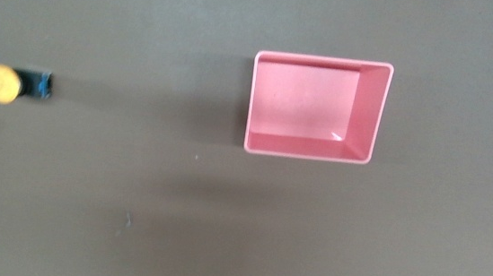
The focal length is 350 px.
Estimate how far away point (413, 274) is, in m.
0.526
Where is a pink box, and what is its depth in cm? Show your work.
Pixel: (319, 107)
Edges: (249, 101), (381, 114)
Apparent size = √((381 − 249)² + (114 − 101)²) = 133 px
Physical size ≈ 15.3 cm
Depth = focal length × physical size / apparent size = 350 × 15.3 / 133 = 40.3 cm
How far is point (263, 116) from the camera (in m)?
0.448
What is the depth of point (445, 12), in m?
0.399
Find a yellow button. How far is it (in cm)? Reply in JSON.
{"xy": [4, 82], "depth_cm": 37.1}
